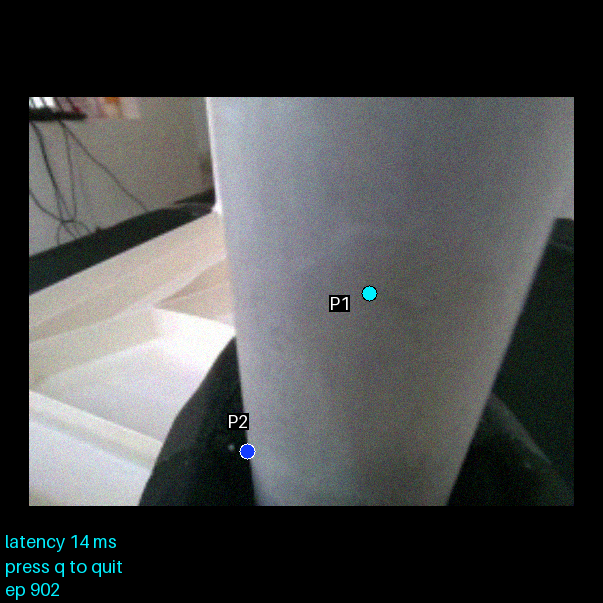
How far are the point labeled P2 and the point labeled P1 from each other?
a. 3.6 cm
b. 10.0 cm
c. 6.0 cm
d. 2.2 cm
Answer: a.
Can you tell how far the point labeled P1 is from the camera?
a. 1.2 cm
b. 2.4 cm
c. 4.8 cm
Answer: c.
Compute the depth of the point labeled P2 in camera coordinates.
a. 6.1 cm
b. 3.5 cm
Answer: a.
